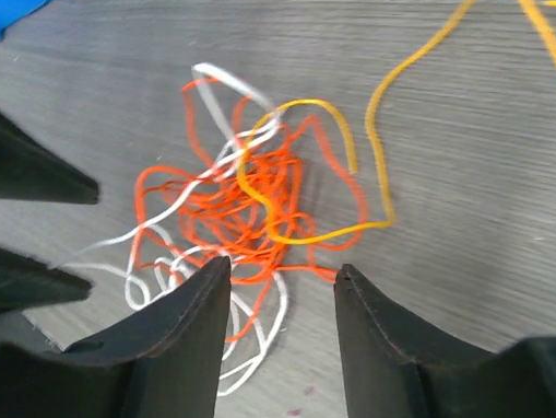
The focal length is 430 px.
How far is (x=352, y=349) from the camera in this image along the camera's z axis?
0.109 metres

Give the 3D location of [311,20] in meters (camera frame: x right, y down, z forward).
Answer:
(0.018, -0.101, 0.231)

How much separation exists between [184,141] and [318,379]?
167 millimetres

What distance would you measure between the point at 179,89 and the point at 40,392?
10.40 inches

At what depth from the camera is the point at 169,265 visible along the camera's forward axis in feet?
0.922

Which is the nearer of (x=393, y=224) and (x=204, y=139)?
(x=393, y=224)

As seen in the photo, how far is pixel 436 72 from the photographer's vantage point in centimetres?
19.2

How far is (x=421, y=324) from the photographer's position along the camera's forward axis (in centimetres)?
8.9

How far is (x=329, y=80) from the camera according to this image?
0.730 ft

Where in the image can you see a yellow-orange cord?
[425, 50]

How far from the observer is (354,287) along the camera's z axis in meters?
0.113

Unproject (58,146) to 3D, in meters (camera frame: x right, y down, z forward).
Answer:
(-0.186, -0.053, 0.365)

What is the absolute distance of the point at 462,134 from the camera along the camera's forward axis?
0.602ft

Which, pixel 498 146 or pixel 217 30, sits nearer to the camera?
pixel 498 146

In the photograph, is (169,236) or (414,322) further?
(169,236)

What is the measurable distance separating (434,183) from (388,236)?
3.2cm

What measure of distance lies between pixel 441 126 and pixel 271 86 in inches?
3.90

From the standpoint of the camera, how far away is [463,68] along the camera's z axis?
0.185m
